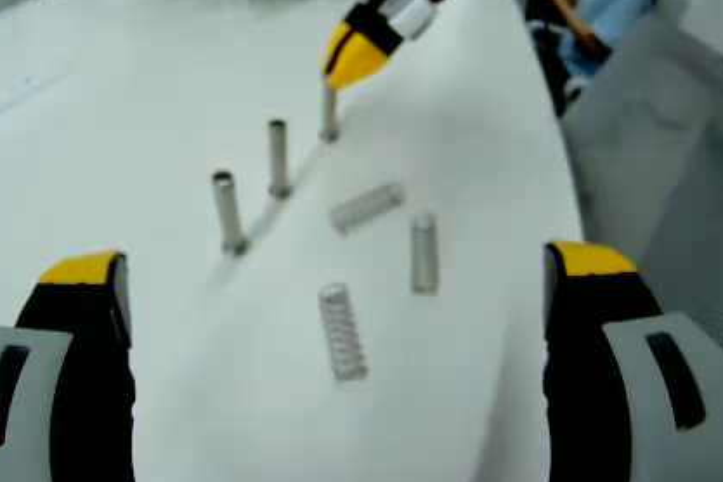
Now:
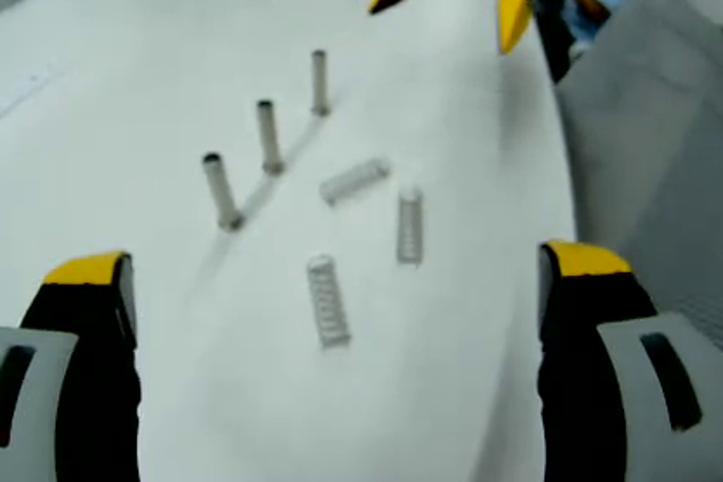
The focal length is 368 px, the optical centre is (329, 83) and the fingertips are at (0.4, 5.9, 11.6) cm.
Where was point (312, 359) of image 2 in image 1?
[324, 391]
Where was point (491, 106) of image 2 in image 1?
[500, 137]
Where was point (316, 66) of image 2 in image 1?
[327, 91]
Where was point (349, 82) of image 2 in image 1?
[357, 109]
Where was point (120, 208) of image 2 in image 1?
[118, 213]
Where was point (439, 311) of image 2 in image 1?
[455, 340]
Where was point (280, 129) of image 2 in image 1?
[290, 151]
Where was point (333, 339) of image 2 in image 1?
[348, 372]
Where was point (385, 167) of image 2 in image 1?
[398, 194]
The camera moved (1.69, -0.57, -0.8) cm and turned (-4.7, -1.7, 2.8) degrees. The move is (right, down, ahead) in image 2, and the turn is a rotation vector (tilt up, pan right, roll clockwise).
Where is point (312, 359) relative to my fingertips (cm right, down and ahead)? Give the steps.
Match in image 1: (324, 391)
Lens distortion: too large to triangulate
Depth by eye ~ 14.4 cm
Right of the camera ~ -0.8 cm
Down from the camera ~ 13.6 cm
Offset = (right, down, depth) - fingertips = (-0.8, 13.6, 14.4) - (0.4, 5.9, 11.6) = (-1.2, 7.7, 2.8) cm
Between the fingers? no
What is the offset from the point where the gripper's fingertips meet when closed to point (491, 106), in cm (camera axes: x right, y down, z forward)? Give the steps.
Match in image 1: (500, 137)
Lens distortion: too large to triangulate
Depth by eye ~ 32.6 cm
Right of the camera ~ 15.4 cm
Down from the camera ~ 2.2 cm
Offset = (right, down, depth) - fingertips = (15.4, 2.2, 32.6) - (0.4, 5.9, 11.6) = (15.0, -3.7, 21.0) cm
Between the fingers? no
